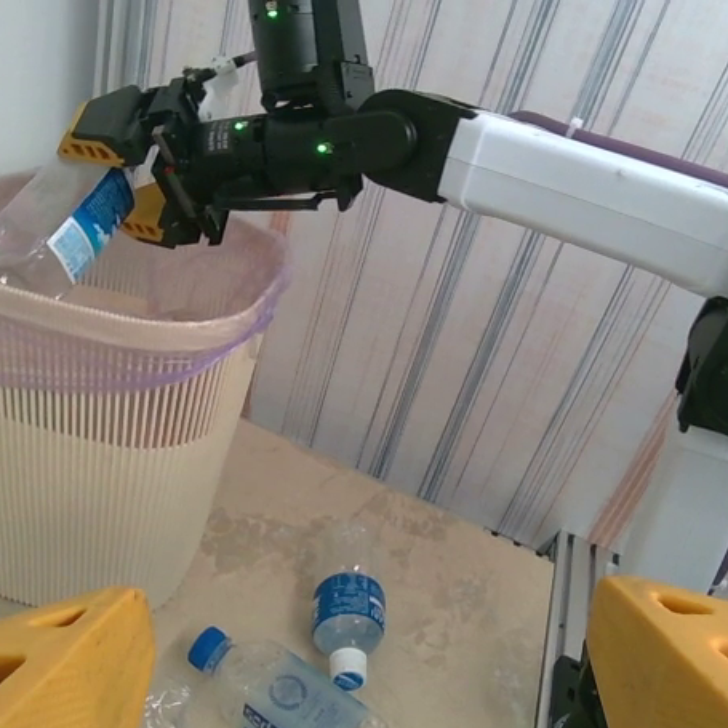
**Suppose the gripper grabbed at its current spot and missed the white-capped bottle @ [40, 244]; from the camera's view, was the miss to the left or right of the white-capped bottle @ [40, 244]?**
right

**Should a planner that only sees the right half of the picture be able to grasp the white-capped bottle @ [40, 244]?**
no

